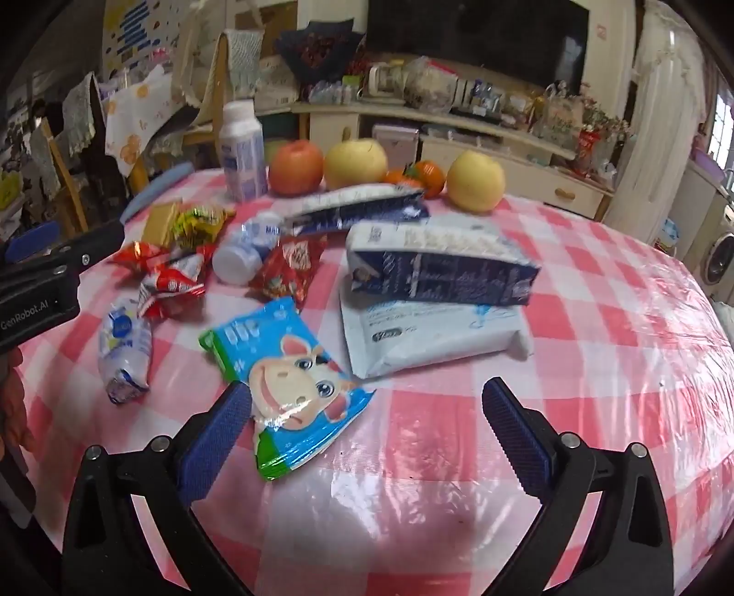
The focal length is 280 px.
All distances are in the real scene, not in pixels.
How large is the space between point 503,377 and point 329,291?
149 millimetres

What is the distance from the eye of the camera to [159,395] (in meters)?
0.148

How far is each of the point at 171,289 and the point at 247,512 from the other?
0.515 ft

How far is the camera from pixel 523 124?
1.127 m

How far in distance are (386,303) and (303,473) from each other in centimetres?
12.3

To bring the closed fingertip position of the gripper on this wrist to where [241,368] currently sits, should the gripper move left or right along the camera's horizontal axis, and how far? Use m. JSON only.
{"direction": "left", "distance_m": 0.070}

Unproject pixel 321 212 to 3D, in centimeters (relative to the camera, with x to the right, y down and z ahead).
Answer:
(-4.4, -8.4, 24.8)

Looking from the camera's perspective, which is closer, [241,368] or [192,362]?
[241,368]

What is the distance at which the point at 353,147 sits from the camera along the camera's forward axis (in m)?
0.298

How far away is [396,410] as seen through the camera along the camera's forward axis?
0.160 metres

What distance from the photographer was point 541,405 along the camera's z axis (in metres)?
0.161

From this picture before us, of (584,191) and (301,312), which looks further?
(584,191)

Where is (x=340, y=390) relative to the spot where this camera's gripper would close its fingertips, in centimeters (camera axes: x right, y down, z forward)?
(-1.6, 0.8, 0.9)

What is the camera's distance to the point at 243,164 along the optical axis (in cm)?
29.6

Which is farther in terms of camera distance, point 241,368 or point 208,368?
point 208,368

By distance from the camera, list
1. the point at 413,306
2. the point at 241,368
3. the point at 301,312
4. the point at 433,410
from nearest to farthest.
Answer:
the point at 241,368 → the point at 433,410 → the point at 413,306 → the point at 301,312

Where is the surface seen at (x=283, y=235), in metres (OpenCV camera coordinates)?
(-0.079, -0.063, 0.247)

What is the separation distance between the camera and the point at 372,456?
0.459 ft

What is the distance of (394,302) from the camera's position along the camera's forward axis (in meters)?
0.194

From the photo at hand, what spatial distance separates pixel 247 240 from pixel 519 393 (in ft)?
0.852

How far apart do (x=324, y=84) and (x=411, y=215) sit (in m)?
1.263

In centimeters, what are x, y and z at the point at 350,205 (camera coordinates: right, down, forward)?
(-1.7, -9.1, 25.0)

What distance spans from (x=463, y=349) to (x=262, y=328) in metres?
0.127

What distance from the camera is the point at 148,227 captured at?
24.6cm

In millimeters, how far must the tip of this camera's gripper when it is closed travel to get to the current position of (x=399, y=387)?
49

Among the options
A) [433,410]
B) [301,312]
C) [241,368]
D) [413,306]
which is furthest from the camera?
[301,312]

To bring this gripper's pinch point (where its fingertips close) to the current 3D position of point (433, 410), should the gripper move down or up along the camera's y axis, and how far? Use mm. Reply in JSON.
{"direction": "down", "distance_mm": 29}
